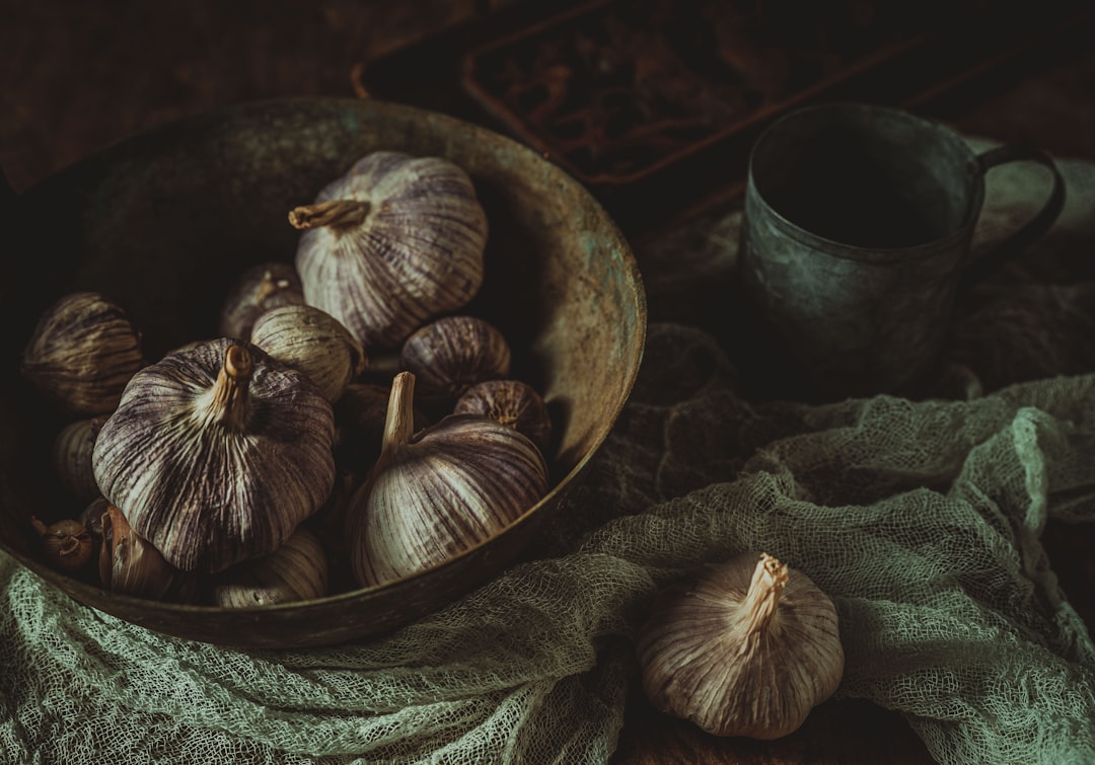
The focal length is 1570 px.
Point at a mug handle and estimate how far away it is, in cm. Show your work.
Location: (1026, 228)
Edges: (968, 288), (1040, 149)
Span in the image = sqrt((1040 - 968)^2 + (288 - 149)^2) = 157 px
Physical span ≈ 4.9 cm
Distance from the camera = focal length * physical span / span in the image = 1570 * 4.9 / 157 = 49.0 cm
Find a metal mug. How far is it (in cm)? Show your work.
Location: (867, 241)
Edges: (797, 379), (931, 121)
Span in the image = sqrt((931 - 797)^2 + (379 - 121)^2) = 291 px
Physical span ≈ 9.3 cm
Distance from the camera = focal length * physical span / span in the image = 1570 * 9.3 / 291 = 50.2 cm
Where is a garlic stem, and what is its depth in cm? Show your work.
Location: (330, 214)
Edges: (289, 218), (368, 210)
Span in the image = sqrt((368 - 289)^2 + (218 - 210)^2) = 79 px
Physical span ≈ 2.4 cm
Distance from the camera = focal length * physical span / span in the image = 1570 * 2.4 / 79 = 47.7 cm
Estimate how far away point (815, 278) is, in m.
0.477
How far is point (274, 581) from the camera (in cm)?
41.5
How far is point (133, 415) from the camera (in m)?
0.412
